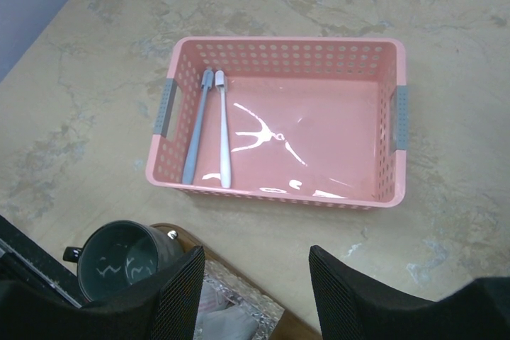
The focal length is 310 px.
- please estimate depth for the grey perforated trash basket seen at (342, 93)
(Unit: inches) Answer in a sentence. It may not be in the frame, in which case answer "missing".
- missing
